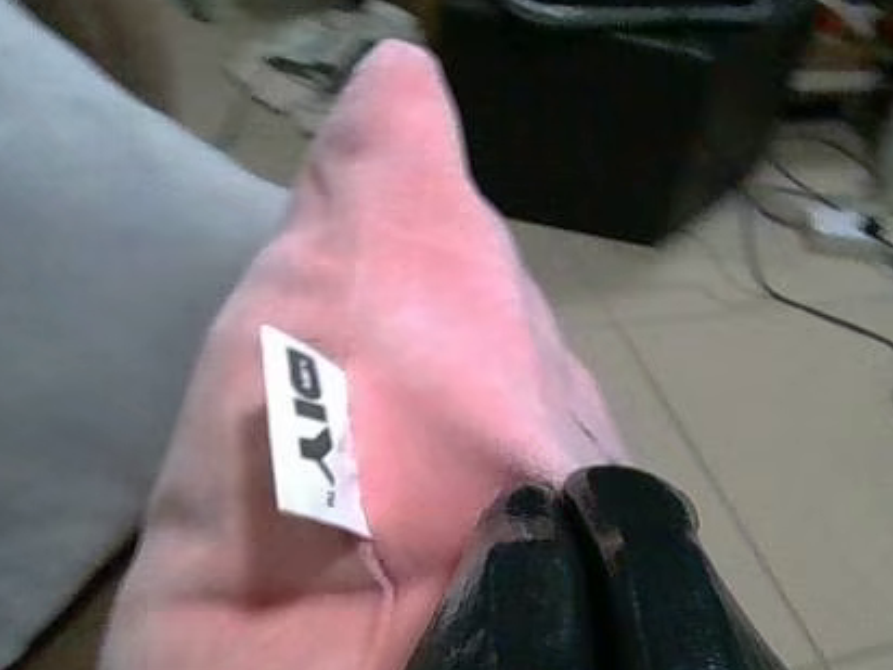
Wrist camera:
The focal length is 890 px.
### How far is the small white tag from where the picture was taken in inches? Roughly is fine.
5 in

